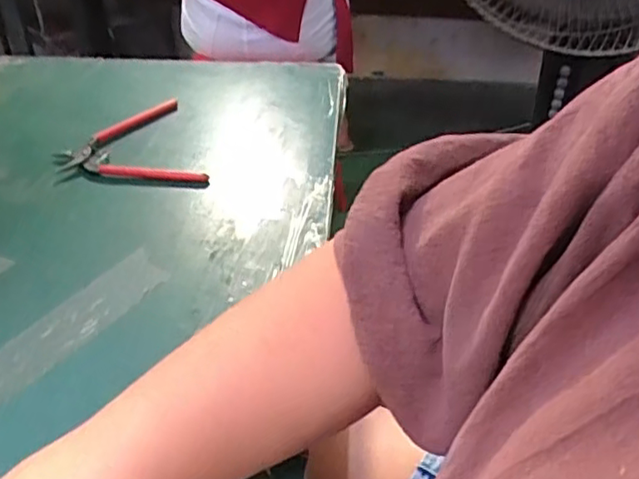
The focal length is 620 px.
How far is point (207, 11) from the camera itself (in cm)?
123.5

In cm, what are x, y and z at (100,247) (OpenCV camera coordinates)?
(-17.2, 0.6, 48.6)

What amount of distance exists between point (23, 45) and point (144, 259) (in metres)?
1.414

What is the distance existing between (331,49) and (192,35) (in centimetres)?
29.6

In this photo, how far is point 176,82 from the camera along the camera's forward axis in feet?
2.273

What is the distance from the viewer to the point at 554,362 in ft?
0.664

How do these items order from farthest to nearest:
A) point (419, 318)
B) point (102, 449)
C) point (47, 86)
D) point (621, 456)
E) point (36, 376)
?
point (47, 86) → point (36, 376) → point (419, 318) → point (102, 449) → point (621, 456)

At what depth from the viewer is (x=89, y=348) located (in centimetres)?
40.2

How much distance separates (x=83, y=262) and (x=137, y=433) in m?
0.245

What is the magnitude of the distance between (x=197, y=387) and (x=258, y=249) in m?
0.209

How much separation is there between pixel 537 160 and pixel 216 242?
30.1cm

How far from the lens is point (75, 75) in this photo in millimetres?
720

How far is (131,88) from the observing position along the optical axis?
69.2 centimetres

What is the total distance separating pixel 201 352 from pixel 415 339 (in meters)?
0.100

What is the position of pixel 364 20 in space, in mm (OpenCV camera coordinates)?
(150, -727, 2053)

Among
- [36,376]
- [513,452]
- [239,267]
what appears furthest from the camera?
[239,267]

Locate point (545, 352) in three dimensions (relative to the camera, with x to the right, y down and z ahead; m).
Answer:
(0.074, 0.037, 0.203)

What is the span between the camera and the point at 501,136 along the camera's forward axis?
320mm

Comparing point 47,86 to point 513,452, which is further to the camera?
point 47,86

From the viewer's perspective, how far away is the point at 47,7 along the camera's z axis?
5.759ft

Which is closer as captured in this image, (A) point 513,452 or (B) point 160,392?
(A) point 513,452

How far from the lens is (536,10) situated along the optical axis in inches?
35.45
